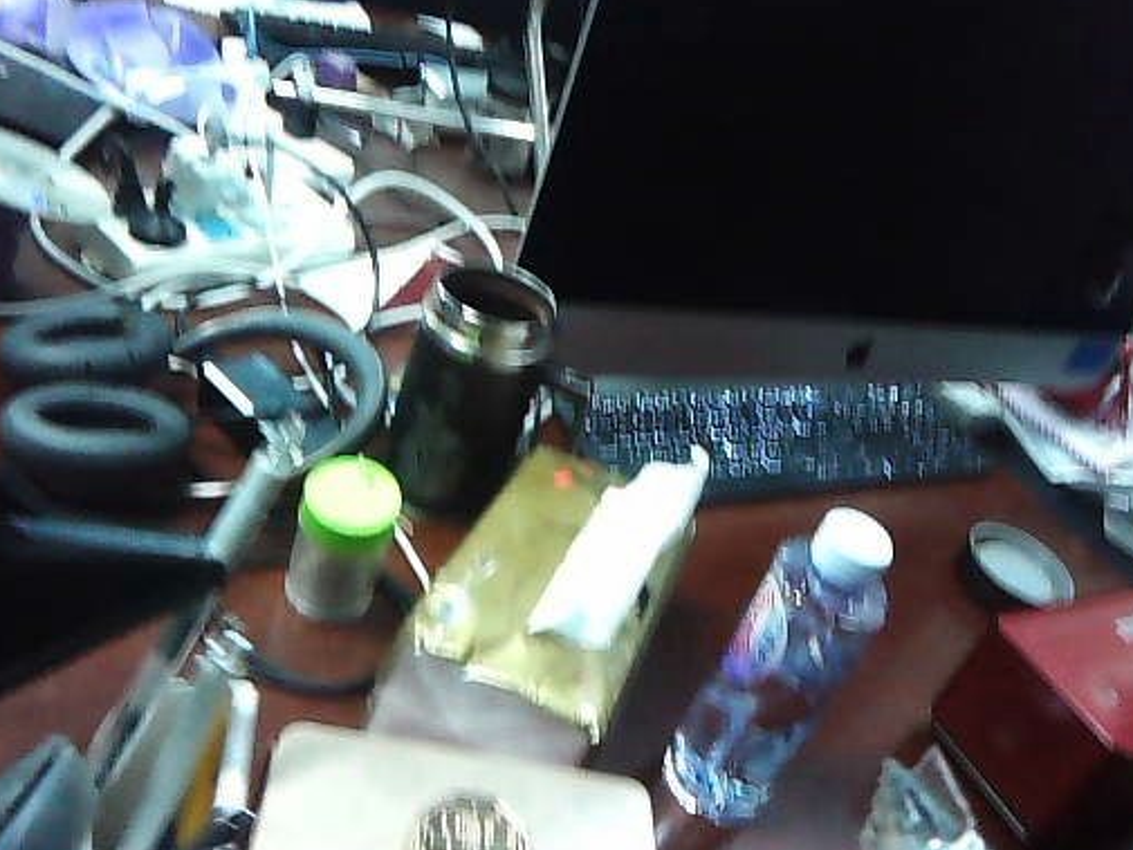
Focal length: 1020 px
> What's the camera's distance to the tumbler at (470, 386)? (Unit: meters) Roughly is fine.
0.60 meters.
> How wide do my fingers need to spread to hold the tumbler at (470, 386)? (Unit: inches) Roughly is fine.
Probably around 3 inches.
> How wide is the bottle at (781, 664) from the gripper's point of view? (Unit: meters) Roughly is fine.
Roughly 0.05 meters.
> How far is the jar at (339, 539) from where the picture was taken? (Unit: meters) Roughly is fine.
Somewhere near 0.52 meters.
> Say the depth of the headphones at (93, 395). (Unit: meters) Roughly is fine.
Close to 0.59 meters.
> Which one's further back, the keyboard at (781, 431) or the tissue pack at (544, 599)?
That would be the keyboard.
